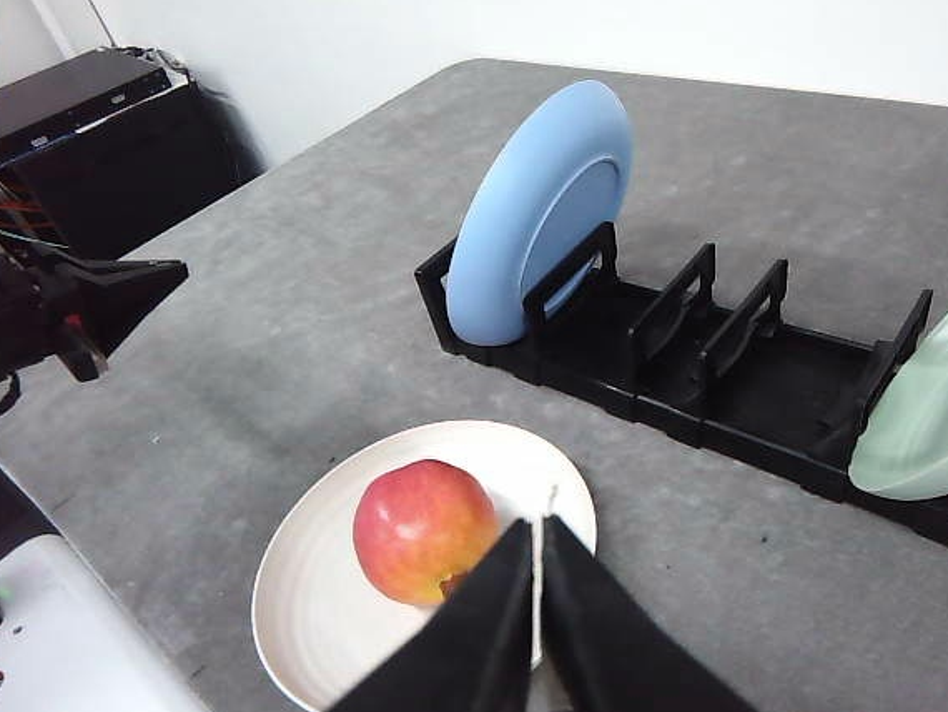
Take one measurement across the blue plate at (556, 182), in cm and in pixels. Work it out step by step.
True size ≈ 18.1 cm
Edge pixels: (451, 319), (620, 104)
Size in pixels = sqrt((620 - 451)^2 + (319 - 104)^2) = 273 px
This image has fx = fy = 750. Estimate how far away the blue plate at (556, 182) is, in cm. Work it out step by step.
Distance from the camera = focal length * true size / size in pixels = 750 * 18.1 / 273 = 49.7 cm
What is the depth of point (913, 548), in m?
0.397
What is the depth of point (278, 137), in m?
1.655
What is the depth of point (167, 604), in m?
0.471
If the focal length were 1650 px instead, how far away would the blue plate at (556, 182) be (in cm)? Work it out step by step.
Distance from the camera = focal length * true size / size in pixels = 1650 * 18.1 / 273 = 109.4 cm
